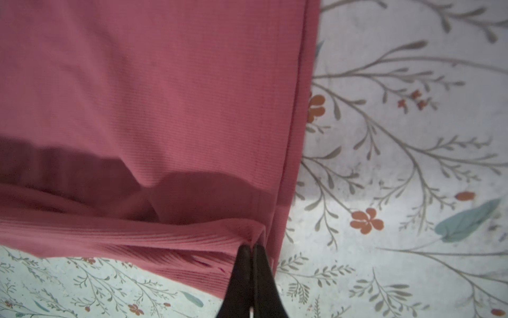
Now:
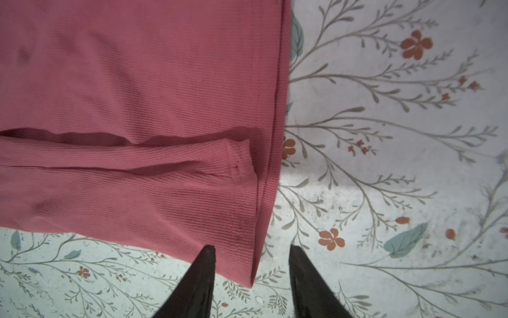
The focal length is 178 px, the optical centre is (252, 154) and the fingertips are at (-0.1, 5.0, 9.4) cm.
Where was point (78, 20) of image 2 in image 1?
out of view
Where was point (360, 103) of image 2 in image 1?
[421, 35]
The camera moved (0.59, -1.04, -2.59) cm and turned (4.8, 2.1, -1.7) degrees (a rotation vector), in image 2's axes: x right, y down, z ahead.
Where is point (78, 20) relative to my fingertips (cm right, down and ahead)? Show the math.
Same point in image 1: out of view, so can't triangulate
Depth ≈ 11.6 cm
Right of the camera ≈ -11.4 cm
Down from the camera ≈ -8.2 cm
Offset = (right, down, depth) − fingertips = (-11.4, -8.2, 11.6) − (-0.1, 5.0, 9.4) = (-11.3, -13.2, 2.2) cm
If I closed now, would that point be between the fingertips? no
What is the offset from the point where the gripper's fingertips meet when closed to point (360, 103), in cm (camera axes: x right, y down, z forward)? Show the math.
Same point in image 1: (421, 35)
Lens distortion: small
With the camera's turn undone = (421, 35) rotated by (-4.8, -2.1, 1.7) degrees = (404, 63)
Parallax in x = 404 − 360 = 44 px
Pixels from centre = 404 − 252 = 152 px
Depth = (focal length × move right − pixels from centre × move ahead) ÷ parallax = (178 × 0.59 − 152 × (-2.59)) ÷ 44 = (105.02 − (-393.68)) ÷ 44 = 498.7 ÷ 44 = 11.3 cm
Right of the camera ≈ 6.9 cm
Down from the camera ≈ -3.0 cm
Offset = (right, down, depth) − fingertips = (6.9, -3.0, 11.3) − (-0.1, 5.0, 9.4) = (7.0, -8.0, 1.9) cm
If I closed now, would that point be between the fingertips? no
